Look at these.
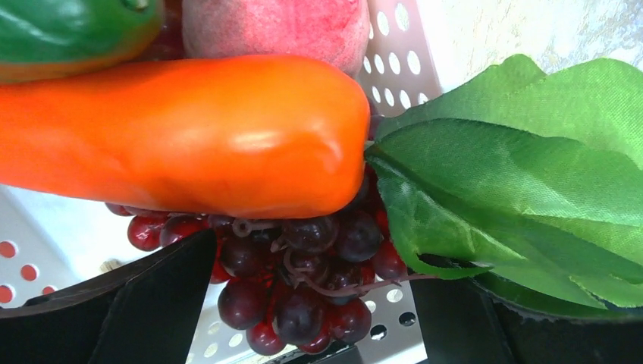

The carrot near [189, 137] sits 0.08 metres from the gripper's fingertips.
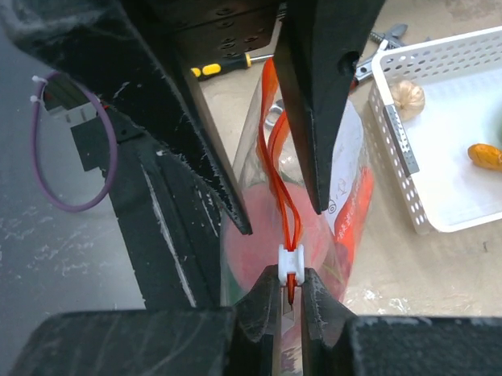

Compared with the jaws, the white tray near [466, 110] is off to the right.
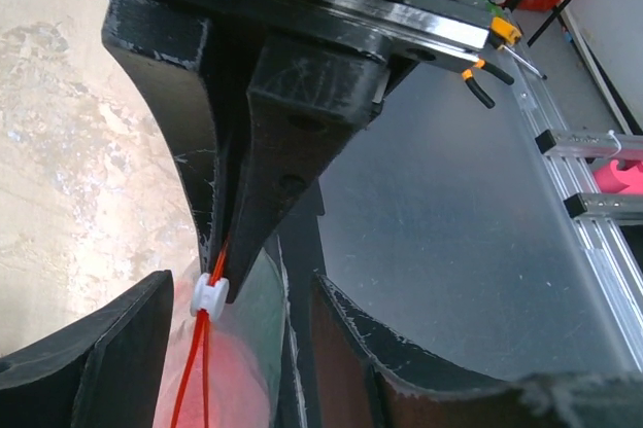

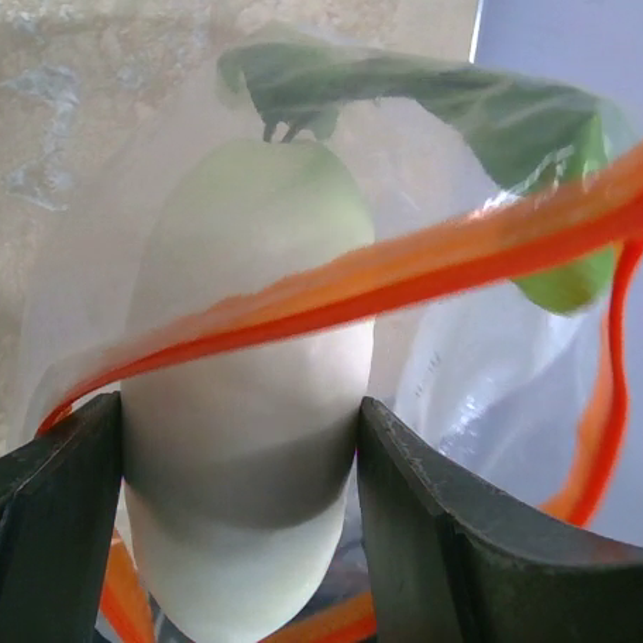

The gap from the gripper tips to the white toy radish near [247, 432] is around 0.03 metres.
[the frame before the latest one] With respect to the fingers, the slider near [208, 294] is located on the left.
